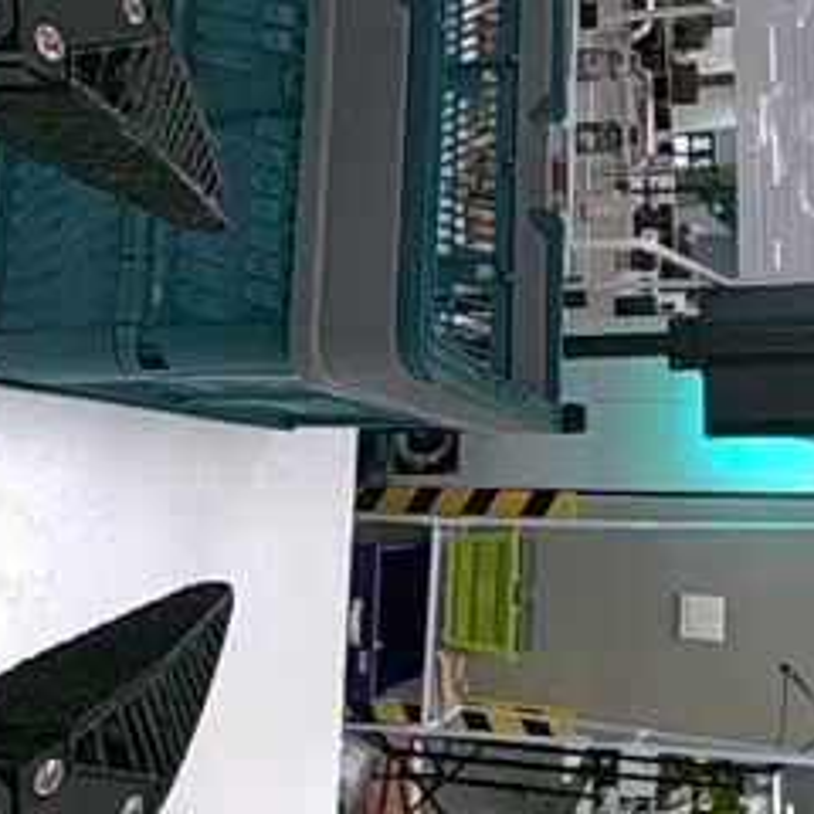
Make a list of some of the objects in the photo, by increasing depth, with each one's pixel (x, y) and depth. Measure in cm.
1. lime green plastic crate: [483, 571]; 196.7 cm
2. dark purple storage bin: [391, 581]; 197.6 cm
3. white wall switch: [700, 618]; 213.2 cm

